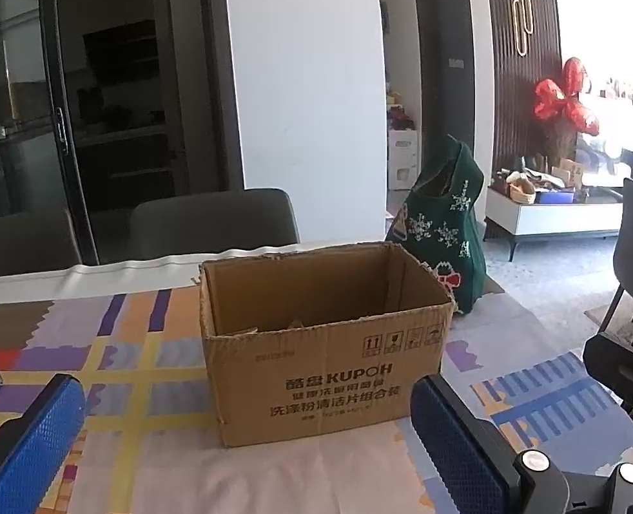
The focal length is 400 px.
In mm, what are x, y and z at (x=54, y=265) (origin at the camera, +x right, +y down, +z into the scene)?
(-647, 18, 831)

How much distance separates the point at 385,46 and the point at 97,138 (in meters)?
3.101

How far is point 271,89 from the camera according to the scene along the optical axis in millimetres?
1399

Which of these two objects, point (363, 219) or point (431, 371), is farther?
point (363, 219)

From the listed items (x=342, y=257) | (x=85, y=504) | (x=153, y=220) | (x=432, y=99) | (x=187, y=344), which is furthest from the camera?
(x=432, y=99)

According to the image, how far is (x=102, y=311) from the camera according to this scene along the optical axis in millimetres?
604

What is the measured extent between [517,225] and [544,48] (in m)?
1.290

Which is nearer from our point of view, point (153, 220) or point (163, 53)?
point (153, 220)

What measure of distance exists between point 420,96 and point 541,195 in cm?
169.0

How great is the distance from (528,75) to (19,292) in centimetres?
296.3

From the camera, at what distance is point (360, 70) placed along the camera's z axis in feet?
4.718

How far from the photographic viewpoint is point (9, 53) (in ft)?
3.832

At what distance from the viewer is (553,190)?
7.322ft

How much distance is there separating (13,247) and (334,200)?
121.8cm

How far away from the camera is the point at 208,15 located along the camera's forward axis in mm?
1253

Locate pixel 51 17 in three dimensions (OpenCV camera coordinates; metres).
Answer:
(-1.039, -1.025, 1.144)

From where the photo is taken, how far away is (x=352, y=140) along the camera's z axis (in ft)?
5.096

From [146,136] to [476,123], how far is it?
2456mm

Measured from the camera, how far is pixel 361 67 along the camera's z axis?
4.700 feet

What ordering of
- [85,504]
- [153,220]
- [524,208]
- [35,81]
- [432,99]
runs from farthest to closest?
[432,99]
[524,208]
[35,81]
[153,220]
[85,504]

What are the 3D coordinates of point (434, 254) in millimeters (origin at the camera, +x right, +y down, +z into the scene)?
(173, -5, 559)

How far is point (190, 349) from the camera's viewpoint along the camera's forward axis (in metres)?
0.522

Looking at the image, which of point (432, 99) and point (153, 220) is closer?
point (153, 220)
